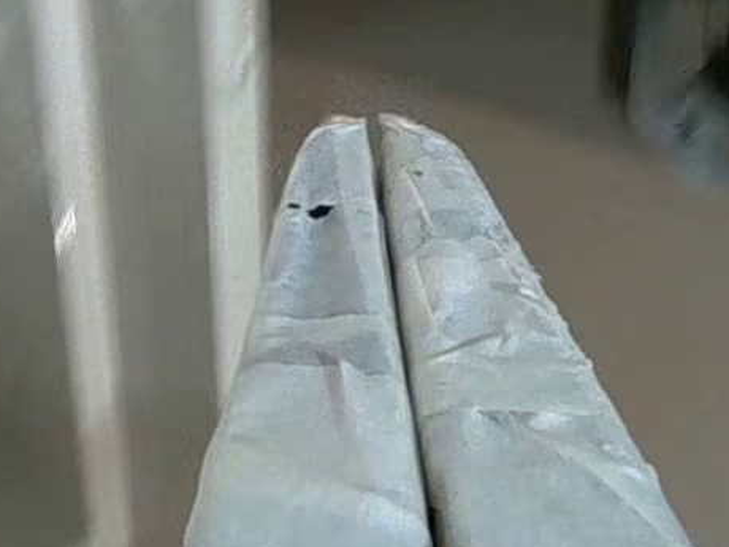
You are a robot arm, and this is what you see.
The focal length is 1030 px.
**Question:** What depth does the camera see pixel [5, 192] at?
**Answer:** Approx. 0.371 m.

**Question:** What depth does the camera see pixel [100, 187] at?
**Answer:** Approx. 0.335 m.

**Question:** What depth does the camera see pixel [721, 137] at?
**Answer:** Approx. 0.311 m.

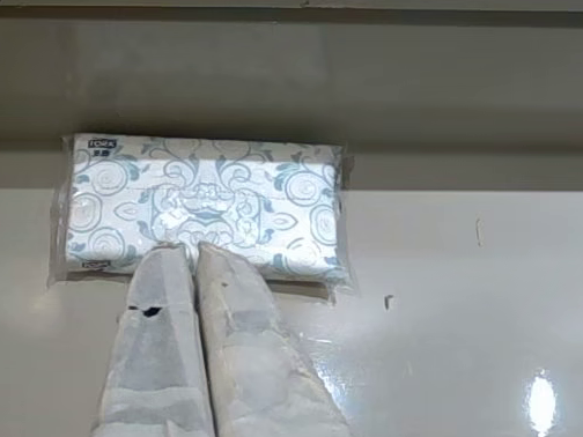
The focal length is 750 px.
**Question:** What depth does the camera see pixel [356, 303] at?
**Answer:** Approx. 0.579 m.

**Question:** What depth does the camera see pixel [544, 317] at?
**Answer:** Approx. 0.606 m.

**Question:** What depth does the camera see pixel [485, 398] at?
**Answer:** Approx. 0.572 m.

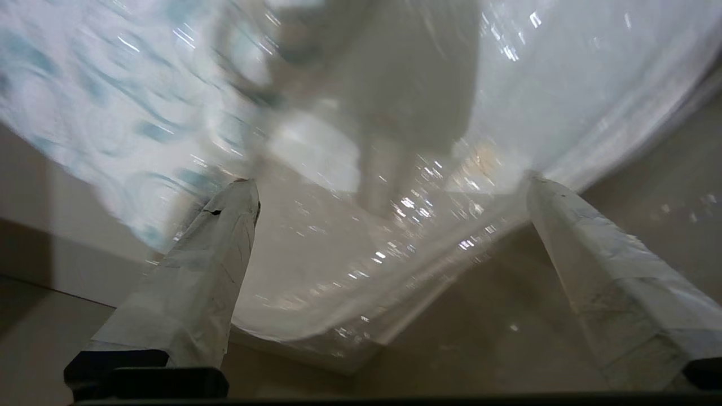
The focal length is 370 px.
**Question:** What depth does the camera see pixel [32, 324] at?
**Answer:** Approx. 0.248 m.

**Question:** What depth does the camera see pixel [416, 358] at?
**Answer:** Approx. 0.262 m.

**Question:** What depth does the camera see pixel [370, 343] at?
**Answer:** Approx. 0.298 m.

